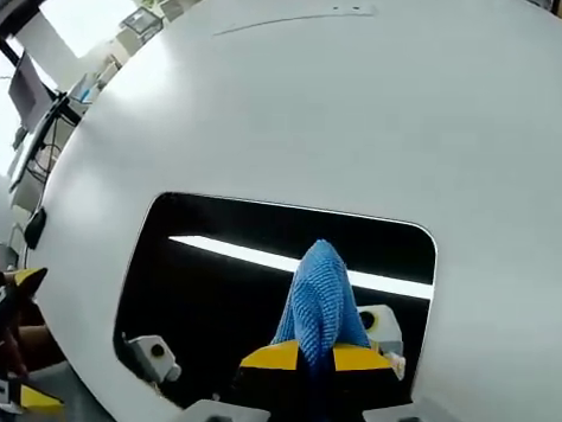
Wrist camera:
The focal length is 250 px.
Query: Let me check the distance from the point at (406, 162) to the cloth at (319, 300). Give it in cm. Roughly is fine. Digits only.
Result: 12
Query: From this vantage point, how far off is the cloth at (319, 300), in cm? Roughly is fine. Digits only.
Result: 10
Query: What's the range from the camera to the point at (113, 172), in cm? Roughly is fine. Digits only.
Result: 28
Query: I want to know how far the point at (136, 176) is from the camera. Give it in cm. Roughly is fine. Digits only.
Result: 25
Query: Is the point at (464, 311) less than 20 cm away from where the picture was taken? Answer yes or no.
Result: yes
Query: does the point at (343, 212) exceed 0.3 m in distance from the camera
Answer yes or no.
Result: no
